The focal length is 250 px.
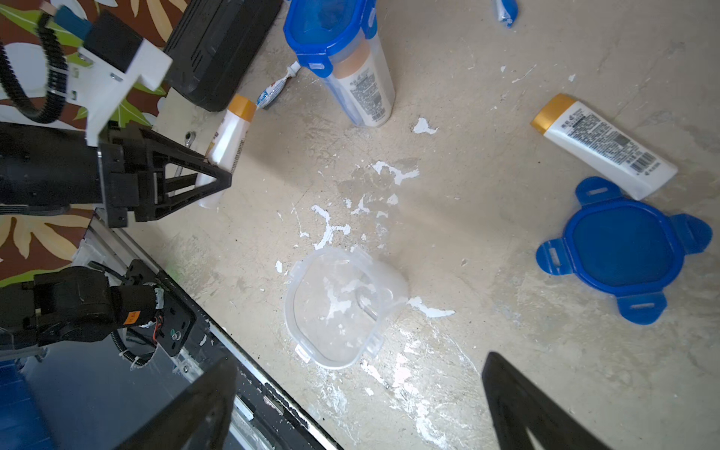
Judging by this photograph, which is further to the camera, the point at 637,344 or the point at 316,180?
the point at 316,180

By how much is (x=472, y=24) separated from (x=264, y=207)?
37.8 centimetres

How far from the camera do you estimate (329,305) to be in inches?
13.36

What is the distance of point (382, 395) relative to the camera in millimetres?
298

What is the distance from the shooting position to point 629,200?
239 mm

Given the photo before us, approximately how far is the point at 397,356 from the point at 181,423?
0.878 feet

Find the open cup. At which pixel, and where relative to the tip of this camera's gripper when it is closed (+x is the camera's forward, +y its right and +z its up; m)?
[335, 312], offset (0.238, -0.030, -0.058)

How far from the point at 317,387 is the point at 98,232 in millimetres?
596

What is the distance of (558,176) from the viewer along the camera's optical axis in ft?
0.886

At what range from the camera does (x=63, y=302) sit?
321 millimetres

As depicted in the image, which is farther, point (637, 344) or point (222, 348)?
point (222, 348)

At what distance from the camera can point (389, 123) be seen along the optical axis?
1.152ft

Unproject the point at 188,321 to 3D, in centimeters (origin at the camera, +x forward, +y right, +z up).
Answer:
(41.1, -27.5, -14.8)

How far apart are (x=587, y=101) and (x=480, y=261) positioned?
7.70 inches

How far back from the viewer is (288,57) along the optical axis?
1.443ft

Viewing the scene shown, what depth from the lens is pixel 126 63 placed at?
0.646 feet

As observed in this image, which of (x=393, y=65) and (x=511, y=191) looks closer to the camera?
(x=511, y=191)

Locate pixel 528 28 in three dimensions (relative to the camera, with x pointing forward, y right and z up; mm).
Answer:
(306, 207, 220)
